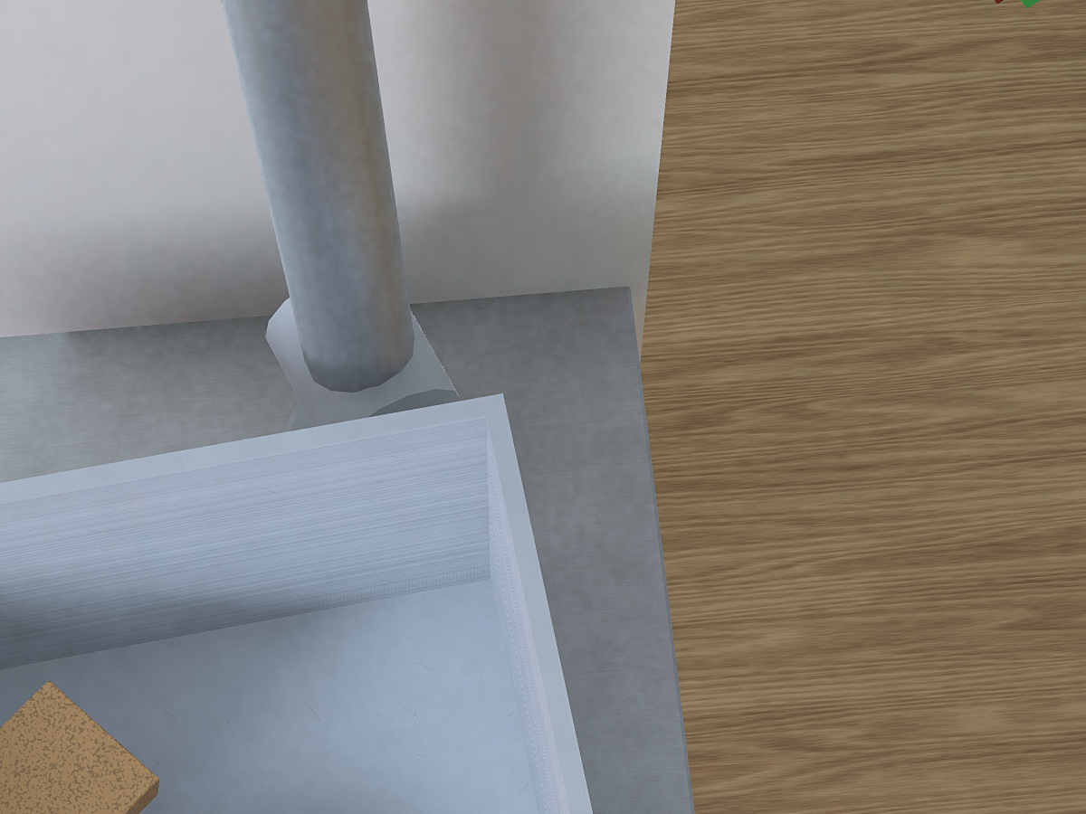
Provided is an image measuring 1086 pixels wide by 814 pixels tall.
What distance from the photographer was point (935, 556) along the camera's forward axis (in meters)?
2.478

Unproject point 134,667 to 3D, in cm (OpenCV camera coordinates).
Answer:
(-22.0, 14.1, 145.1)

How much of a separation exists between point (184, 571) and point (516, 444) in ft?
0.737

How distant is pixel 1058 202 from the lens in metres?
2.634

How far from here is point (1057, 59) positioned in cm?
270.2

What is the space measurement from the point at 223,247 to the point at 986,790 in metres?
1.163

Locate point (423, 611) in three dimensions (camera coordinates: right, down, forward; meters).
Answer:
(-0.065, 0.112, 1.466)

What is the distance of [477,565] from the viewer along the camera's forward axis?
57.17 inches

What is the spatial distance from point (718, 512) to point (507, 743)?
1077 millimetres

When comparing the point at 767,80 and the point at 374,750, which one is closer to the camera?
the point at 374,750

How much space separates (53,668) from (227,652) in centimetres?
9.4

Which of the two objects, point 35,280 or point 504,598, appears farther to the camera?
point 35,280

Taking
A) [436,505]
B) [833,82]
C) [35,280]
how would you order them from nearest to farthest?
[436,505], [35,280], [833,82]

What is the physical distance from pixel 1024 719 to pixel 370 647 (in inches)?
43.34

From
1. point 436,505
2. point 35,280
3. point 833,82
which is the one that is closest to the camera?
point 436,505

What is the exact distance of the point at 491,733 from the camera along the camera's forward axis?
143.8cm

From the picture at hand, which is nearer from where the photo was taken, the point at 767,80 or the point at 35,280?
the point at 35,280

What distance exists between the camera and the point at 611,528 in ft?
4.891

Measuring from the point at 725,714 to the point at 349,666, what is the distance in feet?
3.301

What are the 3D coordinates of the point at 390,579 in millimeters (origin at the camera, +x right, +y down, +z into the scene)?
(-82, 92, 1445)

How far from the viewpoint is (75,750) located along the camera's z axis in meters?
1.318

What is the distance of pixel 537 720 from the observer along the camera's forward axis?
1.302 m

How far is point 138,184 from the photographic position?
139.3 cm
